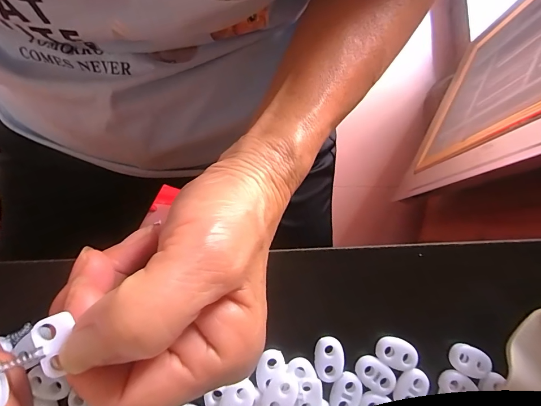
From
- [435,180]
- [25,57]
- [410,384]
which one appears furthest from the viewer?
[435,180]

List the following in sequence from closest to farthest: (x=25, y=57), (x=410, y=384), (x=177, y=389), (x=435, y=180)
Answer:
(x=177, y=389)
(x=410, y=384)
(x=25, y=57)
(x=435, y=180)

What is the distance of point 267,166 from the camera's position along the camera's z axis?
0.15 m

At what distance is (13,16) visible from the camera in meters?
0.18

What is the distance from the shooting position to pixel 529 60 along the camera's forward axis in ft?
1.93

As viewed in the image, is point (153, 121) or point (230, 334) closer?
point (230, 334)

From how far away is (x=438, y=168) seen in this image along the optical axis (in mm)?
705

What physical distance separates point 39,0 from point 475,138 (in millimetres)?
705

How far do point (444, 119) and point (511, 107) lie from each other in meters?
0.23

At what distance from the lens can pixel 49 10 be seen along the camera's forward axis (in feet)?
0.57

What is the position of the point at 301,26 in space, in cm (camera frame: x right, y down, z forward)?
(2.0, -11.5, 21.3)

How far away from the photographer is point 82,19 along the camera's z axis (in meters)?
0.17

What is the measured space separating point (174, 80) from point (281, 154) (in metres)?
0.13

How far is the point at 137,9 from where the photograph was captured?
16.9cm

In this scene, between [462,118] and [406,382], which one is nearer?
[406,382]

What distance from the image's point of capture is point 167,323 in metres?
0.09

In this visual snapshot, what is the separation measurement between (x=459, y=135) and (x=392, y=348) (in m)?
0.66

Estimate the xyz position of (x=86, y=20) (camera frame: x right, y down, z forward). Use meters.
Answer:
(-0.098, -0.098, 0.175)

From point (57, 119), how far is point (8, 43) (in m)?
0.06

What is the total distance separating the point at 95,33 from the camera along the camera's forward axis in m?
0.18

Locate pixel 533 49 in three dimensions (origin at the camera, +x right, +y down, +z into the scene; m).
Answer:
(0.484, -0.283, 0.603)

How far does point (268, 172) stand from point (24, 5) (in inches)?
6.19

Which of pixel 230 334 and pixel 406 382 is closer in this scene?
pixel 230 334
